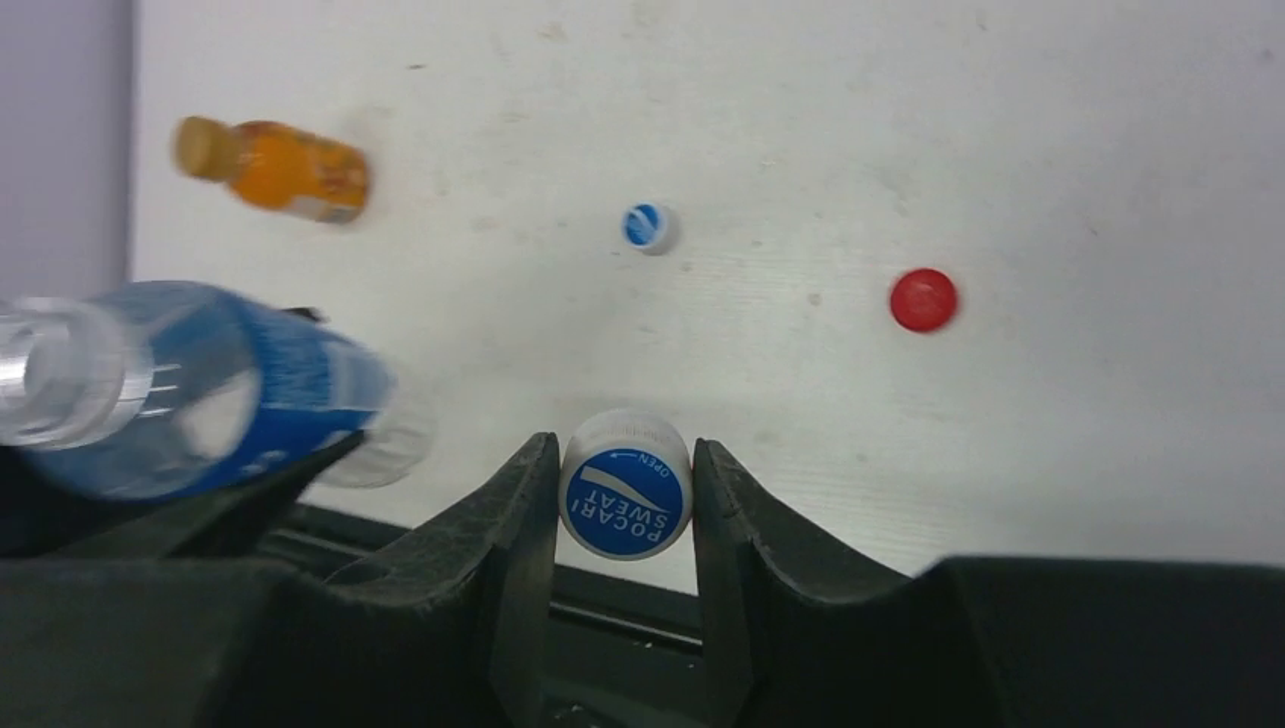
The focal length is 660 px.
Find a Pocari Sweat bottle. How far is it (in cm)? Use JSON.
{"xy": [176, 387], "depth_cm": 15.1}
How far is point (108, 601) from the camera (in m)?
0.033
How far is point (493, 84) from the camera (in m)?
0.458
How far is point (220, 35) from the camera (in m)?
0.602
